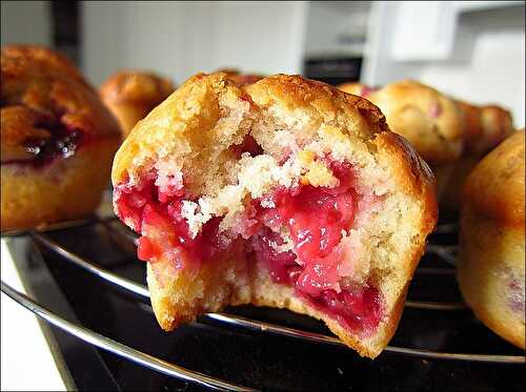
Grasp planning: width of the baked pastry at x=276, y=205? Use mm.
66 mm.
